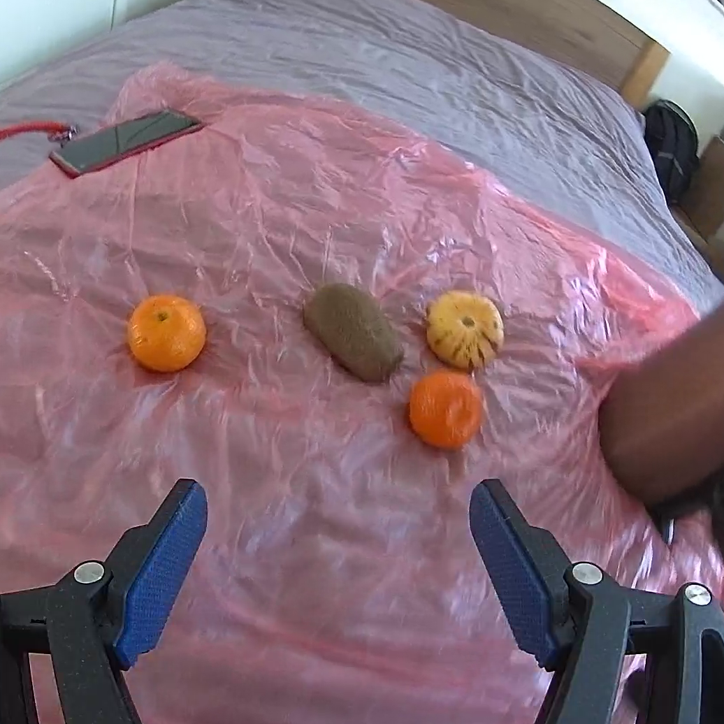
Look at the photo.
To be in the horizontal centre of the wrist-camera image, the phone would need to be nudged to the right.
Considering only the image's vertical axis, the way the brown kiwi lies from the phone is down.
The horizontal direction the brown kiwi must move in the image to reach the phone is left.
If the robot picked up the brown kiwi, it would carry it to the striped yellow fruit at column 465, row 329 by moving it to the right in the frame.
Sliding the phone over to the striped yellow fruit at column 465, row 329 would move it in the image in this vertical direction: down.
